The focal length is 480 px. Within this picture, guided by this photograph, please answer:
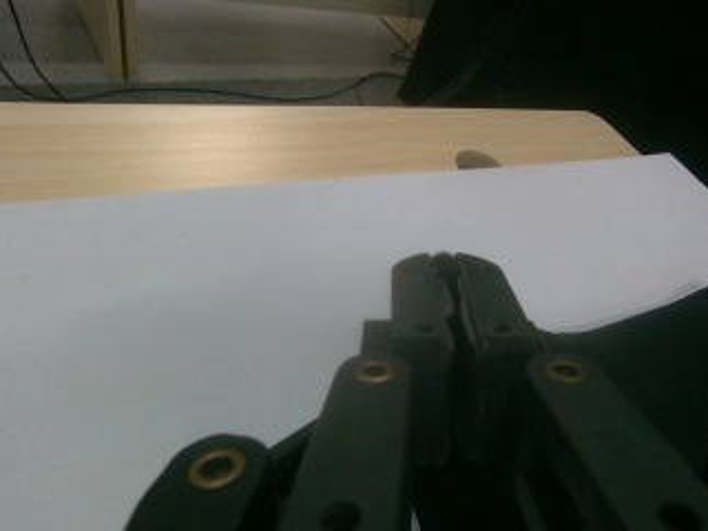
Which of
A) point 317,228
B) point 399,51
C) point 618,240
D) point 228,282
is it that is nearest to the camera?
point 228,282

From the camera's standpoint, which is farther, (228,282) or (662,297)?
(662,297)

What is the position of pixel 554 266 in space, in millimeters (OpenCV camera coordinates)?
(131, 1, 305)

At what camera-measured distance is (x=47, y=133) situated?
0.930 ft

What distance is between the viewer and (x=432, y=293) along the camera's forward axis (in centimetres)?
9.4

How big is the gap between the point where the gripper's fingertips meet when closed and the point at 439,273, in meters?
0.006

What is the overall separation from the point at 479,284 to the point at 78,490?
0.486 feet

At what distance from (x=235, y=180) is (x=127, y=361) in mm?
143

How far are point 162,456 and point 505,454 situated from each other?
0.137 metres

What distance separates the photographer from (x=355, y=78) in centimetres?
173.5

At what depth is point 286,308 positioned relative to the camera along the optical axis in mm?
228

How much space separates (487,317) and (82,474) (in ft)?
0.495

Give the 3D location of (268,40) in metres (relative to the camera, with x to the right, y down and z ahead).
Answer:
(-0.298, -0.795, 1.724)

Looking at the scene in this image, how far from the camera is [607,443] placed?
5.4 centimetres

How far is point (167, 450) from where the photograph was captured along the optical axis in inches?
6.94

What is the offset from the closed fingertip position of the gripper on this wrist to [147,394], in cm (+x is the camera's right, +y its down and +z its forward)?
(-9.7, 4.1, 7.4)

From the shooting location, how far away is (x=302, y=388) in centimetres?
20.4

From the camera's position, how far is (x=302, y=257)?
0.249m

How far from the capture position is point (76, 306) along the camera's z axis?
20.1 cm

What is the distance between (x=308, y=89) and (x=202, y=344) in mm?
1529

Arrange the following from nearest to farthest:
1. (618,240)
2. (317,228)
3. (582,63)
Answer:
(317,228) < (618,240) < (582,63)

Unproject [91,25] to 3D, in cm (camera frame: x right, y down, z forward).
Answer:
(-72.3, -66.6, 139.1)

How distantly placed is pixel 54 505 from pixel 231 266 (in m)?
0.112

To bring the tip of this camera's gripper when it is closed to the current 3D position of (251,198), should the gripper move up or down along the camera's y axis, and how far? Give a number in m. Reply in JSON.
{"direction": "up", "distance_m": 0.044}

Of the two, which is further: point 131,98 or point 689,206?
point 131,98

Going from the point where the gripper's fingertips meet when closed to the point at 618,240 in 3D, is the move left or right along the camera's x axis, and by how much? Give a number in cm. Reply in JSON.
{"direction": "right", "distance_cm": 18.1}

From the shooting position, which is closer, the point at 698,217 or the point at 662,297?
the point at 662,297
